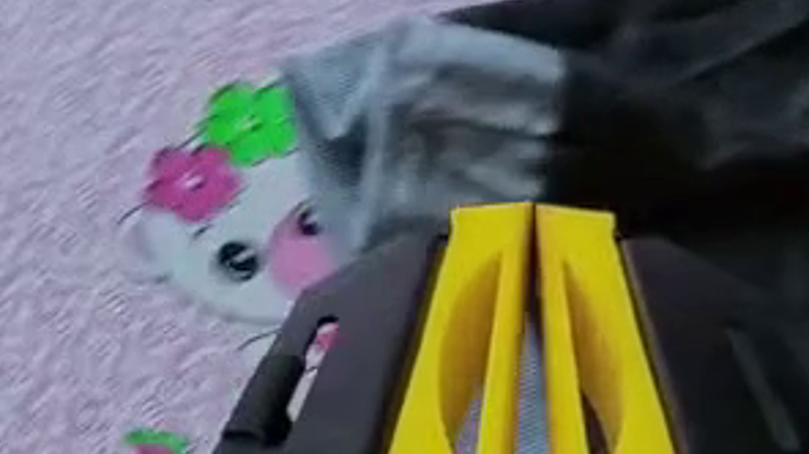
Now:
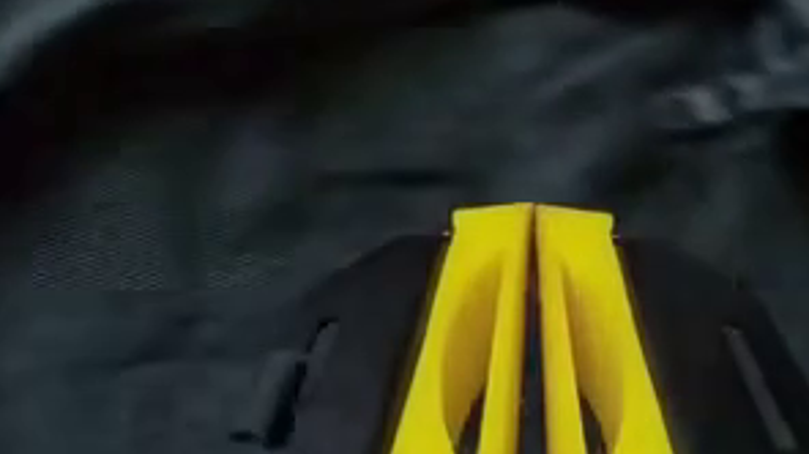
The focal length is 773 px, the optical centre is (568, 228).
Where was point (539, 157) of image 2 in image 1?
out of view
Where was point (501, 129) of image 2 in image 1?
out of view
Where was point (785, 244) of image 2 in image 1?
out of view
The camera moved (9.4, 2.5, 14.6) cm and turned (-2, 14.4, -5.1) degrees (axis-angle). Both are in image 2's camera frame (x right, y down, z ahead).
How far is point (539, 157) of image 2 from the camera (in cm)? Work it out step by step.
In image 1: out of view, so can't triangulate
Estimated depth ≈ 22.8 cm
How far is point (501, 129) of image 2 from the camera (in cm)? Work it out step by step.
In image 1: out of view, so can't triangulate
Estimated depth ≈ 22.3 cm
